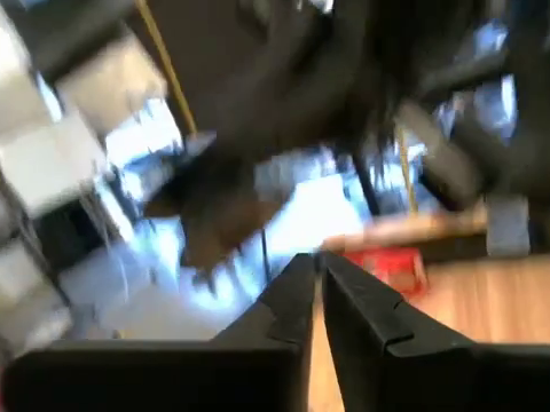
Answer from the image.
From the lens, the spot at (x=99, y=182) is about 13.1 ft away.
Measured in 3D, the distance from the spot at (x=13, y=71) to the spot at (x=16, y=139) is 2.6 ft.
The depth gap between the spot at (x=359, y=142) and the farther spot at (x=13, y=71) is 11.8 ft.
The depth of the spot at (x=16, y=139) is 11.5 ft.
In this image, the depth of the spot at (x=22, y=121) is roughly 12.4 ft.
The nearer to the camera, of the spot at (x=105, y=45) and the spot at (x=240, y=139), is the spot at (x=240, y=139).
